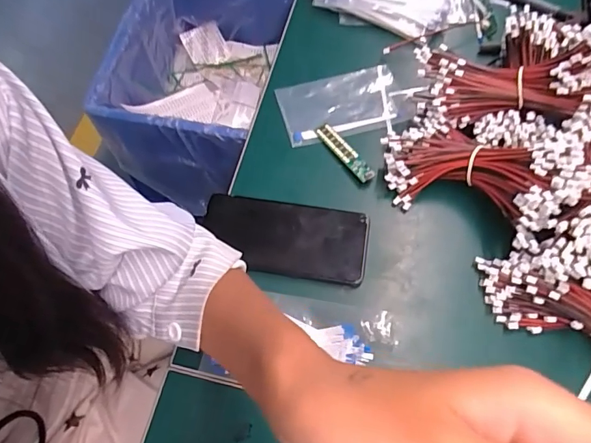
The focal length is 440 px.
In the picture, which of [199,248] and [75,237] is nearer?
[75,237]

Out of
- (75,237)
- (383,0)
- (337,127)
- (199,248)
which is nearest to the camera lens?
(75,237)

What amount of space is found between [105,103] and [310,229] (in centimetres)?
46.3

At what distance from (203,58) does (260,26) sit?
0.132 meters

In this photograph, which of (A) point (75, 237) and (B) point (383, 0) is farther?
(B) point (383, 0)

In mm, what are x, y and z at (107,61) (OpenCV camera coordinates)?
(-311, -263, 732)

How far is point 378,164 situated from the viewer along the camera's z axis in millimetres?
459

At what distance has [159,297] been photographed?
29.9 cm

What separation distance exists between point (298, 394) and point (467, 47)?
50.4 centimetres

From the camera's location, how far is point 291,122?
48.2 centimetres

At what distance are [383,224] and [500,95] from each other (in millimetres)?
161

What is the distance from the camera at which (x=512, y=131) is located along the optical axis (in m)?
0.413

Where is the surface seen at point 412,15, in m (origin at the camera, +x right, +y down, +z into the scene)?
(0.134, -0.237, 0.523)

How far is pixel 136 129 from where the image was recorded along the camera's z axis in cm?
67.8

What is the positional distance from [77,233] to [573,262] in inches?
13.93

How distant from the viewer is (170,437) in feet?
1.122

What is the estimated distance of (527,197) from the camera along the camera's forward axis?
0.367m

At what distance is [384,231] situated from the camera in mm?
425

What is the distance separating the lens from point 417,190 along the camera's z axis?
42.6 centimetres

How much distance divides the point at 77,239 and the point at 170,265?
0.058 m

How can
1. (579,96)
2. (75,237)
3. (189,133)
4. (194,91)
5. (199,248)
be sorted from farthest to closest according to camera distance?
(194,91)
(189,133)
(579,96)
(199,248)
(75,237)

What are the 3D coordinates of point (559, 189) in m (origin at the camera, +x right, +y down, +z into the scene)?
(0.208, -0.025, 0.357)
